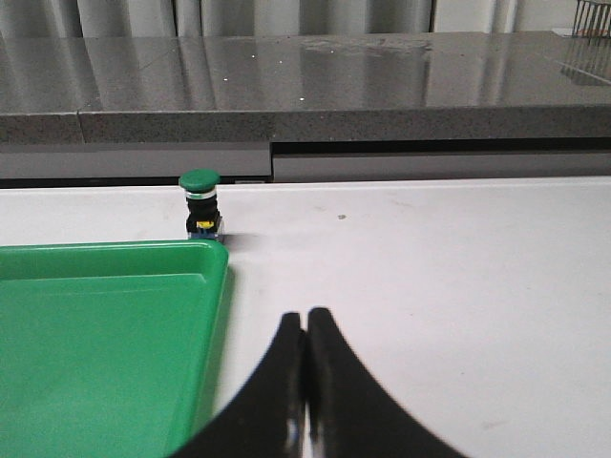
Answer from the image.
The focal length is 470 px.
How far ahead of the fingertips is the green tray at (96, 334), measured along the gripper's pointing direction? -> About 20.9 cm.
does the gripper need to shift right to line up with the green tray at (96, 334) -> No.
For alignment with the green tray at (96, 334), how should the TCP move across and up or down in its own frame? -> 16.2 cm to the left, then 13.9 cm down.
